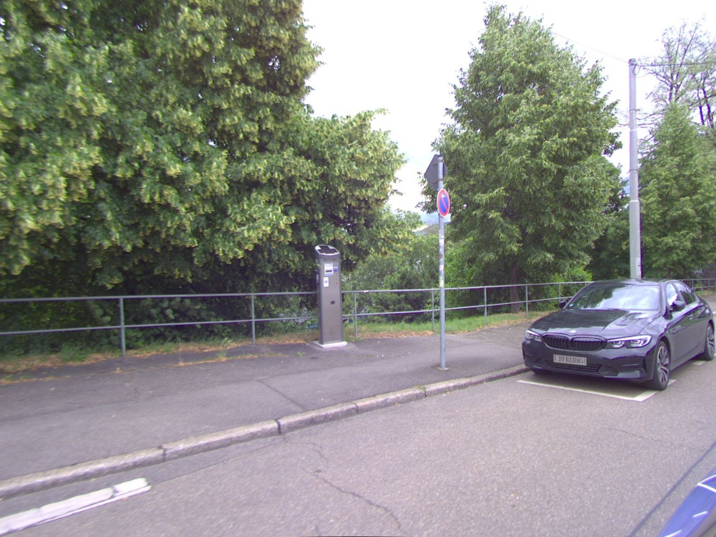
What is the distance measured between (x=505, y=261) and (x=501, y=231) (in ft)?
13.9

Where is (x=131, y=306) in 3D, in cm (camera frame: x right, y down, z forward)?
(-423, 69, 829)

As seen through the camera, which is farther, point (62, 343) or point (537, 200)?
point (537, 200)

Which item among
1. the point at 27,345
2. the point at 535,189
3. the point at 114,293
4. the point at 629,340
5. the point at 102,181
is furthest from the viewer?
the point at 535,189

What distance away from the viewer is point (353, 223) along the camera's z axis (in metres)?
8.90

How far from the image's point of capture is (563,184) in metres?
12.4

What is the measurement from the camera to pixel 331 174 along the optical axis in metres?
7.97

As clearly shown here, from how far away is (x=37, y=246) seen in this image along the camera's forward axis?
5809mm

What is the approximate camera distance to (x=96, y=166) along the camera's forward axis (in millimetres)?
6427

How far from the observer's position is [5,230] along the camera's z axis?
5.07 m

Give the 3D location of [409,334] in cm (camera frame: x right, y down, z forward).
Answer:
(106, 130, 919)

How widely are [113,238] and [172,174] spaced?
1201 mm

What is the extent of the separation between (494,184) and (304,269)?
661 cm

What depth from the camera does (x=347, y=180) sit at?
7941 millimetres

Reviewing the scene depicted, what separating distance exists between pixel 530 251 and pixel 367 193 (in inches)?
257

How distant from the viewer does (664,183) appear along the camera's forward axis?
22525mm

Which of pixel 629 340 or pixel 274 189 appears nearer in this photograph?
pixel 629 340

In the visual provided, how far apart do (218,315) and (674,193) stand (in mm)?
25791

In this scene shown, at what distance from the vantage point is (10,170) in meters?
5.10

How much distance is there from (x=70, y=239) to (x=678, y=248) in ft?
82.0

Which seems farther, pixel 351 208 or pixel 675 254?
pixel 675 254

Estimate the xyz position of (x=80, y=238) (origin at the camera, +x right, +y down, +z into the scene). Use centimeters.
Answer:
(-402, -42, 640)

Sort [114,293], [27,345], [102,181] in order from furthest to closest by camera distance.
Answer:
[114,293]
[27,345]
[102,181]
